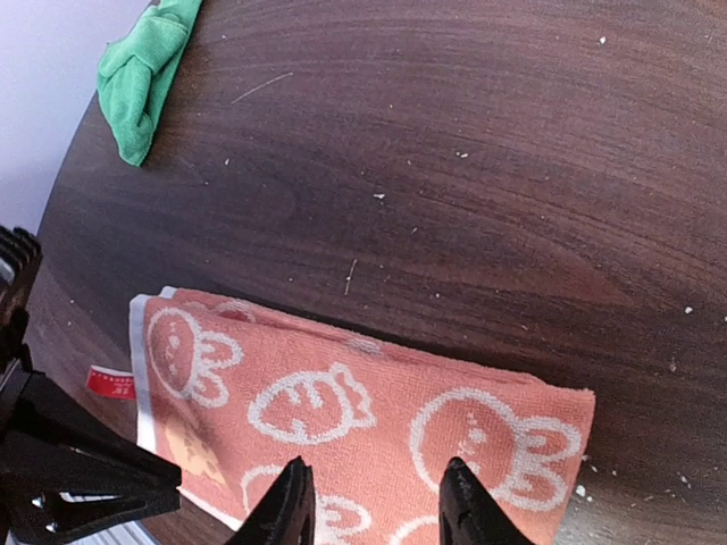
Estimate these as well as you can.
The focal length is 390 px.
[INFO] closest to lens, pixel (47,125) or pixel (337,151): pixel (337,151)
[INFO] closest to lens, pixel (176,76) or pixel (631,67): pixel (631,67)
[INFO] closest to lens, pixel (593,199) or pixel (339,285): pixel (593,199)
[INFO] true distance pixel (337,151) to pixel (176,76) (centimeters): 22.9
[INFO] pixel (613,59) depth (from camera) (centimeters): 15.9
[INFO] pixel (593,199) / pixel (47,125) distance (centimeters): 64.7
